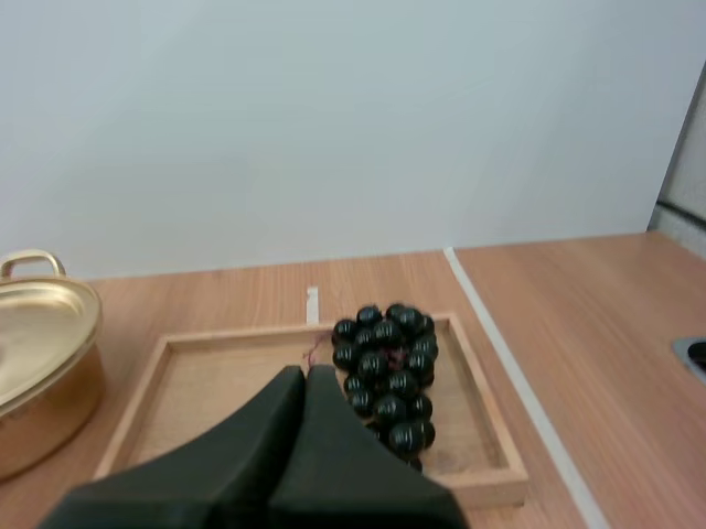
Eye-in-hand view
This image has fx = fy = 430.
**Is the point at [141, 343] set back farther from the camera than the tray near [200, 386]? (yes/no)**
yes

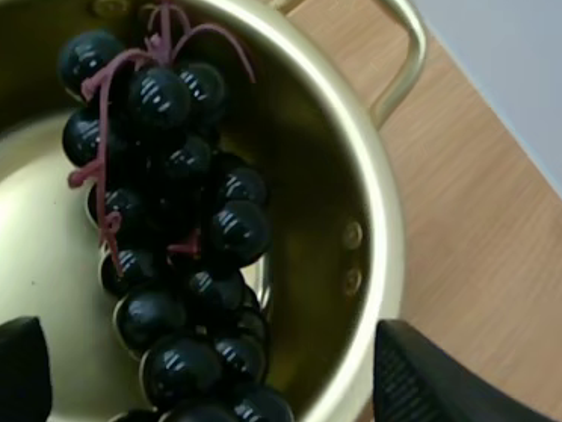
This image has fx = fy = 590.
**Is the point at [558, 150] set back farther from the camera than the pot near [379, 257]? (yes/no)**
yes

